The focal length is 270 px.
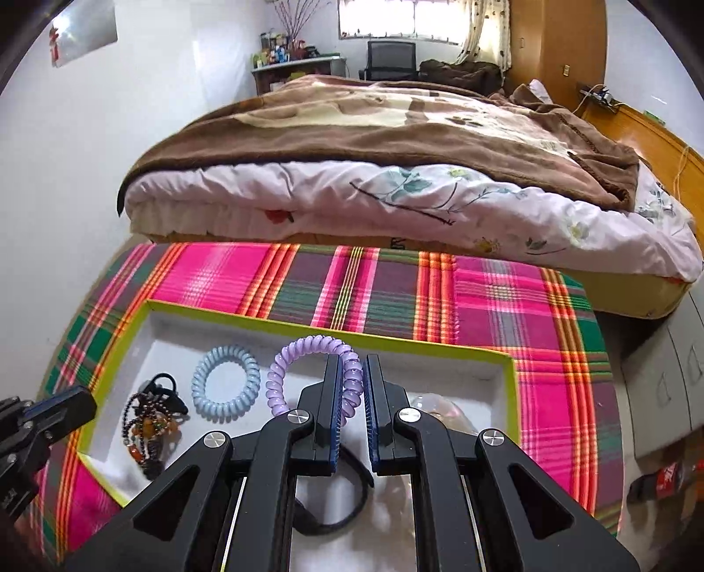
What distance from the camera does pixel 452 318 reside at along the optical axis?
7.73 inches

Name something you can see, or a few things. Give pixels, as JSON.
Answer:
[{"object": "beaded bracelet", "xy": [150, 427]}, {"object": "purple spiral hair tie", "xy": [307, 349]}]

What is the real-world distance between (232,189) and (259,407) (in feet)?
1.574

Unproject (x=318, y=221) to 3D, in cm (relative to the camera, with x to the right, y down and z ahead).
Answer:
(-6.0, -14.0, 50.3)

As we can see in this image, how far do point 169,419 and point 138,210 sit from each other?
2.266 feet

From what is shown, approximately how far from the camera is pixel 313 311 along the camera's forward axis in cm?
20.8

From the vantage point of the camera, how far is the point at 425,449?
0.203 feet

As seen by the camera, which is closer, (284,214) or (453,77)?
(284,214)

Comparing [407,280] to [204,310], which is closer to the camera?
[204,310]

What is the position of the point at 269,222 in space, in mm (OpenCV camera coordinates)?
(-168, -153, 539)

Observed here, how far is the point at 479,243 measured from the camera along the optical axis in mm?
443

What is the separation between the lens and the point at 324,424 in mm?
75

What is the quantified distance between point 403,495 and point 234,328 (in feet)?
0.497

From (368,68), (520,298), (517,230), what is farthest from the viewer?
(368,68)

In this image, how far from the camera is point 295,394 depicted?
16.4cm

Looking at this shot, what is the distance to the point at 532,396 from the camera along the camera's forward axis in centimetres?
15.0

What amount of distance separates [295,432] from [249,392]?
0.103 meters

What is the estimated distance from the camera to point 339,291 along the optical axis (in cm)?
21.8
